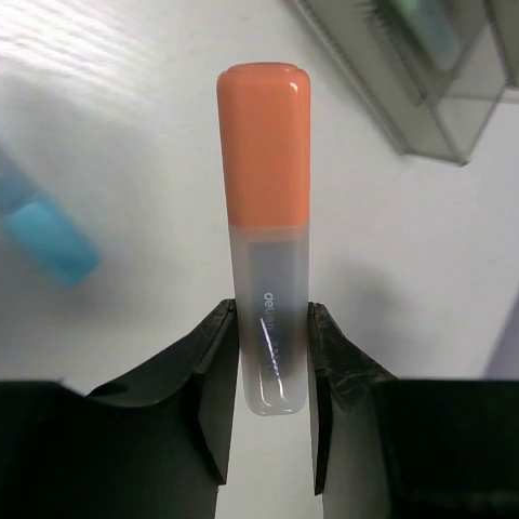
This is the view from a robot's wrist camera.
Report the depth value at the light blue cap.
=> Estimated at 18.1 cm.
Does the light blue cap surpass 5 cm in width?
=> no
Please tell me how long the light blue cap is.
=> Around 4.1 cm, longest side.
